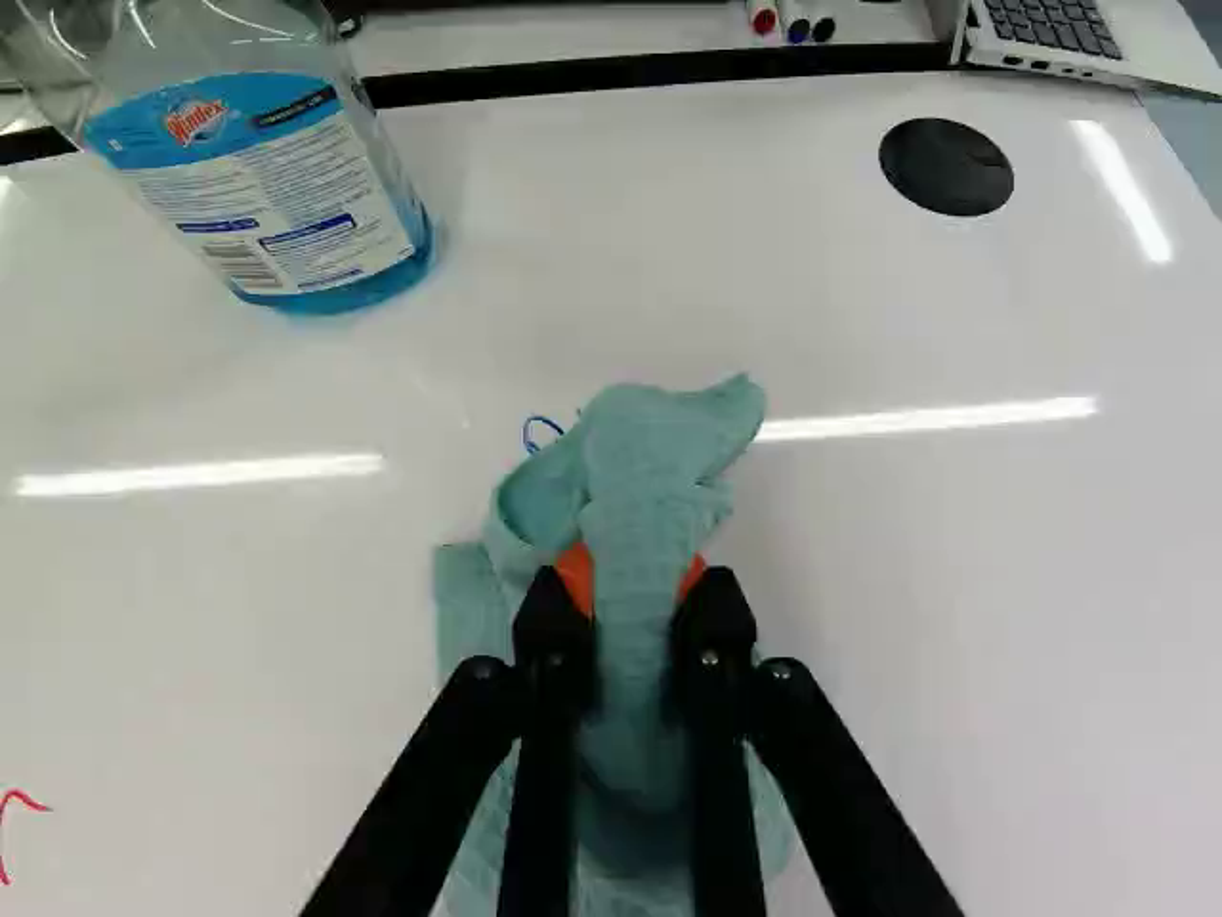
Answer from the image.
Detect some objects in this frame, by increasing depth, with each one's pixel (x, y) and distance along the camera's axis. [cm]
- blue cleaner bottle: [247, 127], 17.0 cm
- black round disc: [946, 167], 30.0 cm
- whiteboard marker: [823, 25], 32.0 cm

